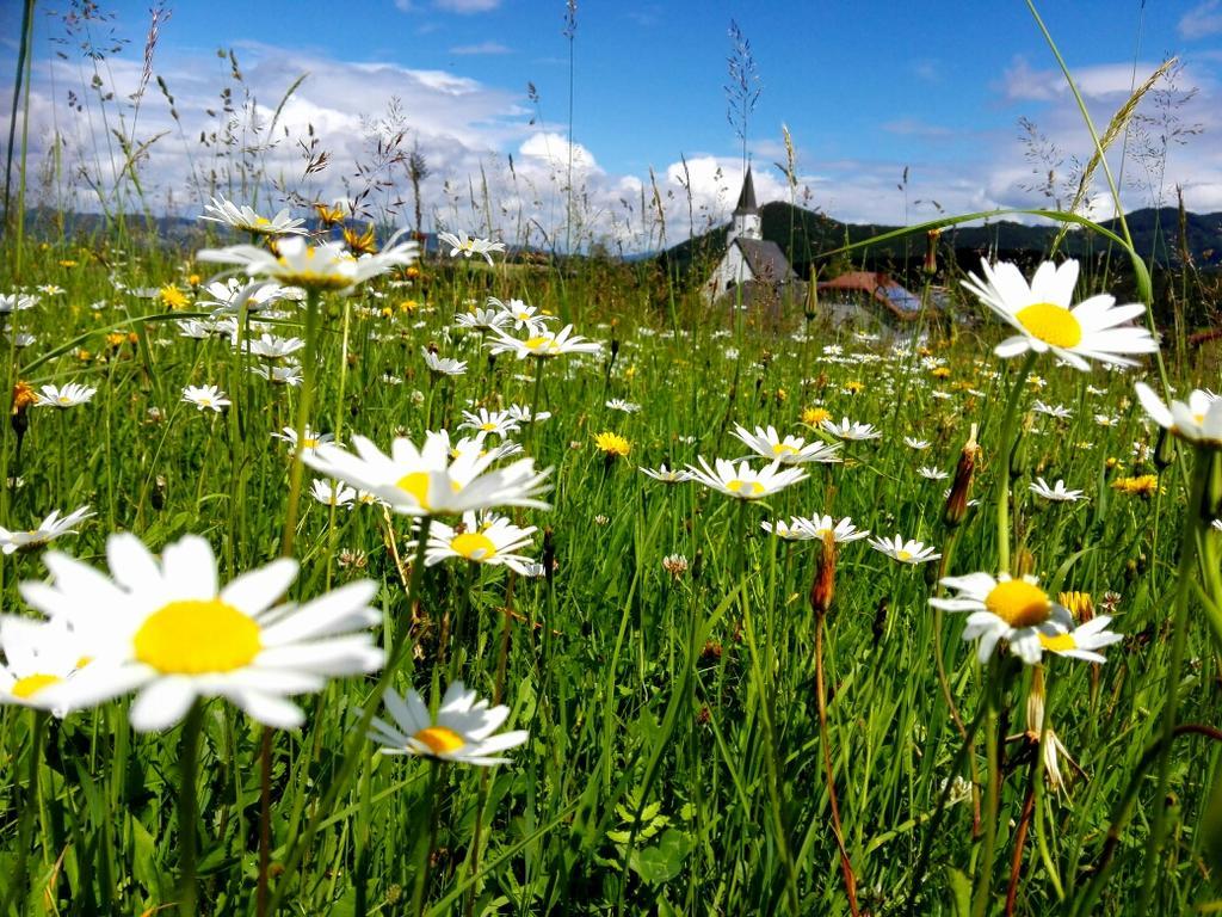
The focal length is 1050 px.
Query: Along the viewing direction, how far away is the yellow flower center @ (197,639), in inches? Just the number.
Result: 5.9
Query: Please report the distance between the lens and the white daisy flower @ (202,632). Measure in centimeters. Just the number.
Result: 15.1
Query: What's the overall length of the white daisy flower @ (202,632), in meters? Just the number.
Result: 0.052
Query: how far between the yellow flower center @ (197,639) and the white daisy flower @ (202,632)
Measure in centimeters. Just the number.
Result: 0.1
